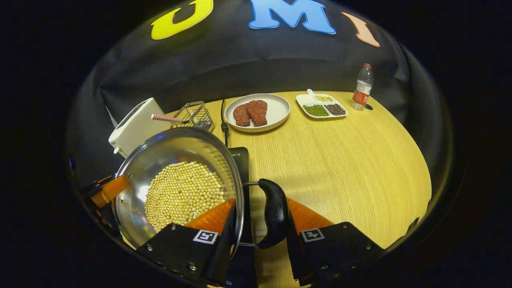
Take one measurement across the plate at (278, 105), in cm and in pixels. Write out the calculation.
Physical size ≈ 20.6 cm
Edges: (224, 113), (289, 113)
Size in pixels = 289 - 224 = 65 px
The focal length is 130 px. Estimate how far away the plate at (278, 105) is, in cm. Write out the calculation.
Depth = focal length * physical size / size in pixels = 130 * 20.6 / 65 = 41.2 cm
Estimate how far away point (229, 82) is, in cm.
45.2
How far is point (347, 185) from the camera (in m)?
0.211
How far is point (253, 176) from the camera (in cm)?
26.9
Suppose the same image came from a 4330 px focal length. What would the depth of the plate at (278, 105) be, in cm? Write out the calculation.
Depth = focal length * physical size / size in pixels = 4330 * 20.6 / 65 = 1372.3 cm
